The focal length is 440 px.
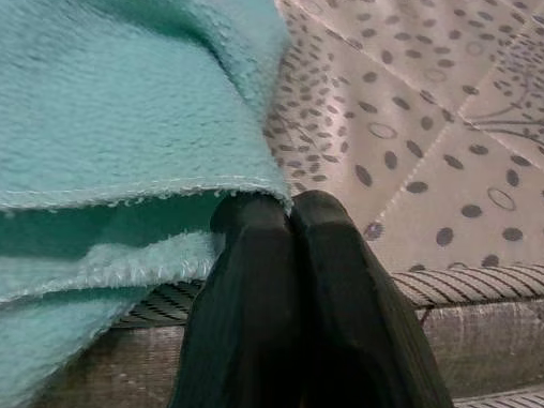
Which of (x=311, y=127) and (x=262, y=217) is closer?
(x=262, y=217)

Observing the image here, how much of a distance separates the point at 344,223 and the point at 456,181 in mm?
96

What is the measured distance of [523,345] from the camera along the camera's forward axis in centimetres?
14.2

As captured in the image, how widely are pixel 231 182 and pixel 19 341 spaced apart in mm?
48

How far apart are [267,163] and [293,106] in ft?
0.22

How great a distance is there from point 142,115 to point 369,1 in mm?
149

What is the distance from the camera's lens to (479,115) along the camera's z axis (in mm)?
181

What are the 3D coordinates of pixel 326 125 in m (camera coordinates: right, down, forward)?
(0.019, -0.028, 0.155)

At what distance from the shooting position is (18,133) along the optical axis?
8.8 cm

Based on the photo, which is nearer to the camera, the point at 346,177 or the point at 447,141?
the point at 346,177

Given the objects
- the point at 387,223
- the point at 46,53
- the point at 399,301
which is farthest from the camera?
the point at 387,223

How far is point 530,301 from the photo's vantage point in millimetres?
141

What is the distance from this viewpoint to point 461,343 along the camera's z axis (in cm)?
13.3

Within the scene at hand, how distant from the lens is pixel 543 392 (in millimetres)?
158

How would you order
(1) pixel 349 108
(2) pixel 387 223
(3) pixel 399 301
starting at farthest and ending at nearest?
(1) pixel 349 108, (2) pixel 387 223, (3) pixel 399 301

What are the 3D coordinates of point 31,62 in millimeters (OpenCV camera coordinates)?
(-53, -31, 92)

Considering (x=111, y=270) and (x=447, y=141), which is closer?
(x=111, y=270)

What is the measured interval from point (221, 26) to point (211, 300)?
2.88 inches

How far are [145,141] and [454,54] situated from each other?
16.1cm

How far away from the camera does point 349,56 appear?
0.18m

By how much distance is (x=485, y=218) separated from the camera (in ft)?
0.51

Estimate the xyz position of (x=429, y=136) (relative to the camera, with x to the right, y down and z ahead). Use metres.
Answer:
(0.059, -0.026, 0.167)

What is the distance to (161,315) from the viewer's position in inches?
3.93
